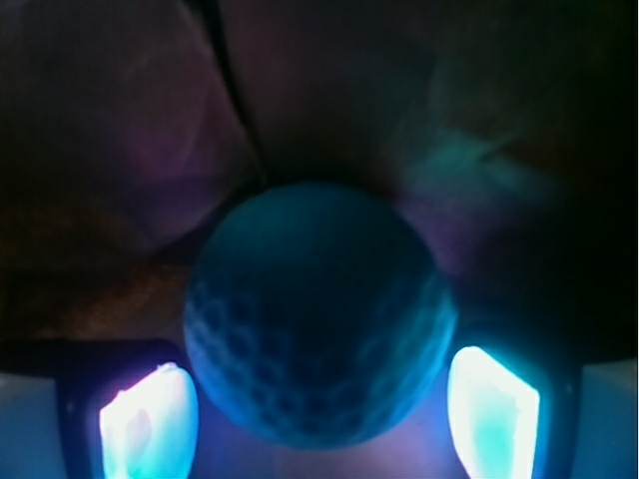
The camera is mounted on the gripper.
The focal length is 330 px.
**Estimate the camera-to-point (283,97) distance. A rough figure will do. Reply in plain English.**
It's 72 millimetres away.

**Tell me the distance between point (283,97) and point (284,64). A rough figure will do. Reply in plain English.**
approx 7 millimetres

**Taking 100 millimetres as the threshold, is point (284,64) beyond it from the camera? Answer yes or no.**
no

